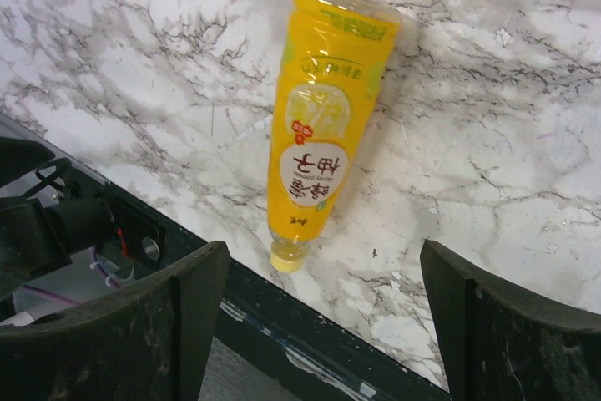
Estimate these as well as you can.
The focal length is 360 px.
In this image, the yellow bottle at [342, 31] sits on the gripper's right.
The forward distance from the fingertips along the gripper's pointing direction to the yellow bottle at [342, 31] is 115 millimeters.
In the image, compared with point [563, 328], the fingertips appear higher.
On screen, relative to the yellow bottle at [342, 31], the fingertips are lower.
